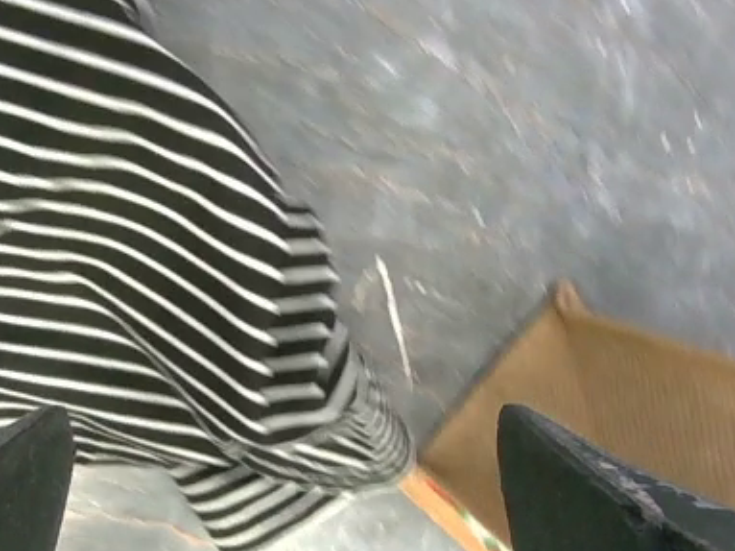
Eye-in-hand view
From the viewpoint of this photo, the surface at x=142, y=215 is 10 inches away.
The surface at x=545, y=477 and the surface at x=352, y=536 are 11 inches apart.
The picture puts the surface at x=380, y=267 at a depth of 14 inches.
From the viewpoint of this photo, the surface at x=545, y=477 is 5 inches away.
